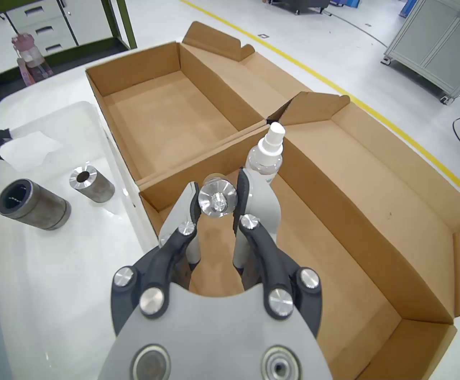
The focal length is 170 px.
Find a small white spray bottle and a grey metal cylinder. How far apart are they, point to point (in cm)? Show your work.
Small white spray bottle: at (266, 155), depth ~ 17.7 cm
Grey metal cylinder: at (92, 181), depth ~ 23.2 cm
Offset in the image plane ~ 22.3 cm
Depth offset = 23.2 - 17.7 = 5.5 cm
Straight-line distance = sqrt(offset in the image plane**2 + depth offset**2) = sqrt(22.3**2 + 5.5**2) = 23.0 cm
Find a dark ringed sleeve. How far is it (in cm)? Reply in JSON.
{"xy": [35, 203], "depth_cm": 20.5}
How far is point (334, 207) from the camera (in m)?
0.232
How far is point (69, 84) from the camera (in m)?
0.418
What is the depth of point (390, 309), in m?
0.207
